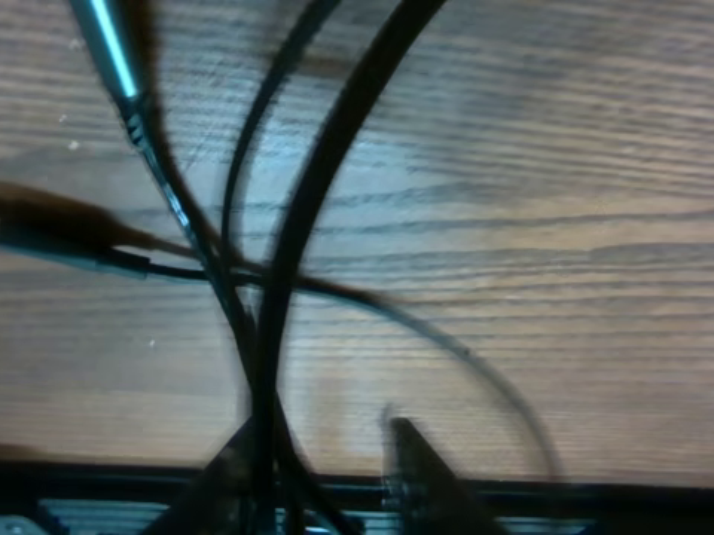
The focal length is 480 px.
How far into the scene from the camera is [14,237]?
0.410 feet

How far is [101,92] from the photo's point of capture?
0.10 meters

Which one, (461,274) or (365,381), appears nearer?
(461,274)

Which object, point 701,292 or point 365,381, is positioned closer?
point 701,292

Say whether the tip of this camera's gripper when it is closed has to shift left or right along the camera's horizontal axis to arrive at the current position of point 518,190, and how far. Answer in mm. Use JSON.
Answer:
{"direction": "right", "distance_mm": 45}

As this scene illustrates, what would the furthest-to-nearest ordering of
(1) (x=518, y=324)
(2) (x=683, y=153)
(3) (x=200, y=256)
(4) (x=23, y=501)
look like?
1. (4) (x=23, y=501)
2. (1) (x=518, y=324)
3. (3) (x=200, y=256)
4. (2) (x=683, y=153)

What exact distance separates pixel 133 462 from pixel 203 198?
19.8 cm

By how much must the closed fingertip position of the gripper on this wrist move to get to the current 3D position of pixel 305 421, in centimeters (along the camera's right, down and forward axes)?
(-1.8, 3.6, 12.2)

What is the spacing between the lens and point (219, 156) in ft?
0.37

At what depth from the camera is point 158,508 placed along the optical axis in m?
0.26

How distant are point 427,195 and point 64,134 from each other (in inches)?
3.43

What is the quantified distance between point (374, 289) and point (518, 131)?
0.06 metres

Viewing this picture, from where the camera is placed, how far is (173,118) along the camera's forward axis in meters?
0.10

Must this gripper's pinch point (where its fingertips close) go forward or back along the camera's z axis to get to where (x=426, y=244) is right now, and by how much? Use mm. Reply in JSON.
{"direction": "forward", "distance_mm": 40}

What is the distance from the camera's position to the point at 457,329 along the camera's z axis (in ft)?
0.54

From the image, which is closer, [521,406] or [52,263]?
[52,263]

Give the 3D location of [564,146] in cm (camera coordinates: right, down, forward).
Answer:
(4.7, -2.8, 11.2)

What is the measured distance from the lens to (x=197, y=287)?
5.86 inches

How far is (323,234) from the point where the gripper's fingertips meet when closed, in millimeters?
57

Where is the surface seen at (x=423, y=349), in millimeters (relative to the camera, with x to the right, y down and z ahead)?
(24, 30, 175)

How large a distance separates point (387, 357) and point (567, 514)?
187mm

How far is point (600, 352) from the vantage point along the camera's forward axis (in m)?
0.18

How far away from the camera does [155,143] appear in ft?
0.36

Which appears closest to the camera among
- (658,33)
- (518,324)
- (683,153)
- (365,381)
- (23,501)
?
(658,33)

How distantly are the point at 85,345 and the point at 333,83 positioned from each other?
13.7cm

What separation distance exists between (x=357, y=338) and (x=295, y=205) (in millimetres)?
63

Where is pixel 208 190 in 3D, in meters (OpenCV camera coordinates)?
(-0.038, -0.019, 0.121)
